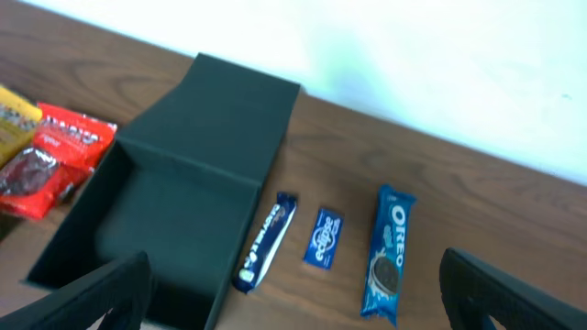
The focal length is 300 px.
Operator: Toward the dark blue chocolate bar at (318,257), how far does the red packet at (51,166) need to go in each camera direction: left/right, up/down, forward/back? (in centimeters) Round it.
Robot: right by 36 cm, then down by 13 cm, then forward by 1 cm
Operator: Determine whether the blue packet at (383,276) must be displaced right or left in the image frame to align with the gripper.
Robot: left
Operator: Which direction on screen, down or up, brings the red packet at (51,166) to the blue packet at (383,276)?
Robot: down
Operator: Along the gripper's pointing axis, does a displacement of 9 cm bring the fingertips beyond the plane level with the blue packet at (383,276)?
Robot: no
